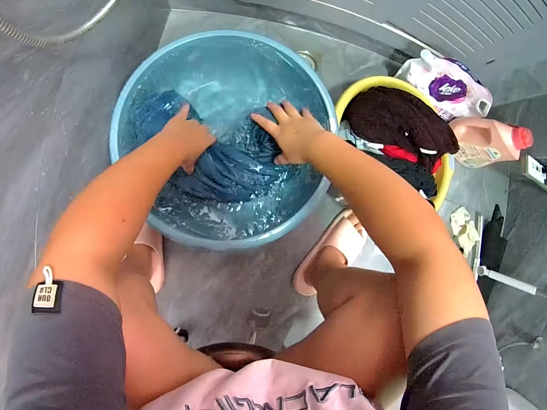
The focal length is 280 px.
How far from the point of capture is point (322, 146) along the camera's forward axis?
0.391 m

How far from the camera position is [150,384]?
0.202m

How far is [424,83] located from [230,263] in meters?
0.736

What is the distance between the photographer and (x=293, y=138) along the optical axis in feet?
1.431

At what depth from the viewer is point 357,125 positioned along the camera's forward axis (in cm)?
62.5

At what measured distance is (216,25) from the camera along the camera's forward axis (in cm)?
67.4

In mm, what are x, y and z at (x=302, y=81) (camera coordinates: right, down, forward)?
(68, -260, 545)

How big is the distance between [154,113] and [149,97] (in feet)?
0.132

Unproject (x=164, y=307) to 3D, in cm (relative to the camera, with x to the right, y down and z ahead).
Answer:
(-29.2, 28.5, 67.9)

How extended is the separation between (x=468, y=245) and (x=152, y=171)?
1044 mm

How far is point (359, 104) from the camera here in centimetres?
61.1

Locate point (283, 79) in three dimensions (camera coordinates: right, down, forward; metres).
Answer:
(0.030, -0.271, 0.558)

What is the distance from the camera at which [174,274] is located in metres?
0.670

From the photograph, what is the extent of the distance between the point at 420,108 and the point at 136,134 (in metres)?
0.648

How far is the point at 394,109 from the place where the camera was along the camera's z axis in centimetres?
59.3

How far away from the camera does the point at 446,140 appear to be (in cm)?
56.9
